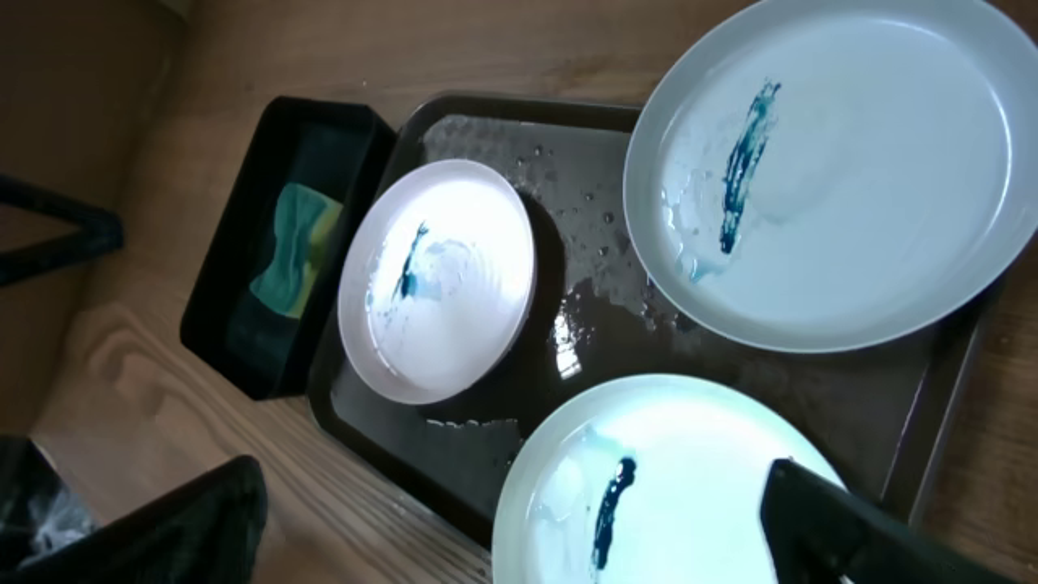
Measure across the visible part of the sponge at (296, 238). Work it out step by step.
Physical span ≈ 11.2 cm
Edge pixels: (271, 309), (314, 190)
Apparent span = √((314 − 271)² + (309 − 190)²) = 127 px
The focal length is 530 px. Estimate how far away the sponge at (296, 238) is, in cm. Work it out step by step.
Depth = focal length × physical span / apparent span = 530 × 11.2 / 127 = 46.7 cm
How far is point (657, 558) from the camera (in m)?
0.27
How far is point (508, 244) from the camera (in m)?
0.38
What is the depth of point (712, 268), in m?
0.29
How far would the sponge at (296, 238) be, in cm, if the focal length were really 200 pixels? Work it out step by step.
Depth = focal length × physical span / apparent span = 200 × 11.2 / 127 = 17.6 cm
